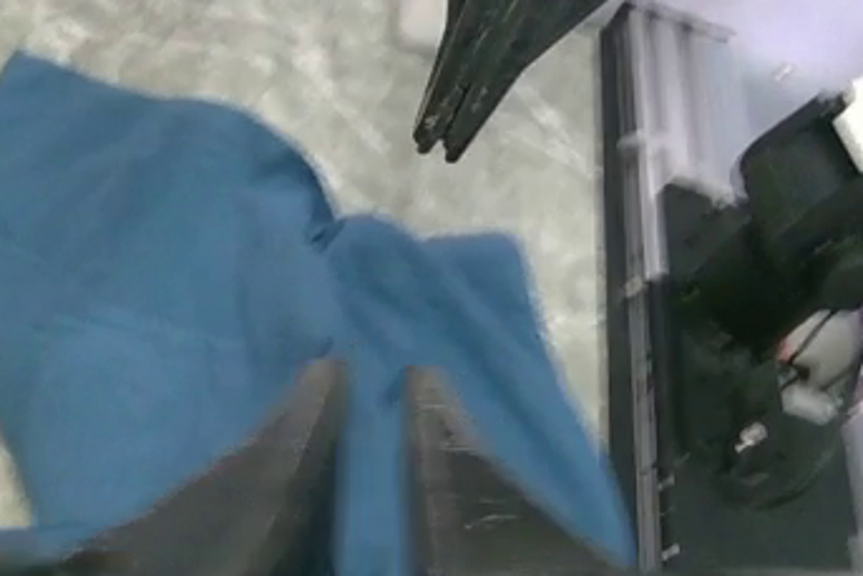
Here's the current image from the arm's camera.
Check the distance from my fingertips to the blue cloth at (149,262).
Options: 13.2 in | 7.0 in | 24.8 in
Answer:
13.2 in
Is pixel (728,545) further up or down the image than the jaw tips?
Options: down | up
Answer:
down
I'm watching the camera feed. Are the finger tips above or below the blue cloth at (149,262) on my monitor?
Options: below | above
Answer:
below
